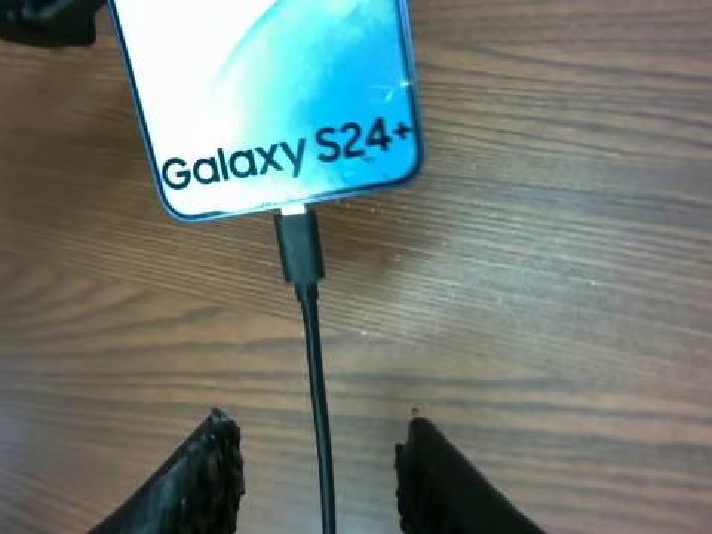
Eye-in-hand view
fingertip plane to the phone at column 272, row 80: 0.054 m
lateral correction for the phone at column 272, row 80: left
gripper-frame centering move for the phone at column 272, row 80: left by 0.014 m; up by 0.063 m
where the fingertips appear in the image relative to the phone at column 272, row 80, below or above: below
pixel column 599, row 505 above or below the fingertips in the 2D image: below
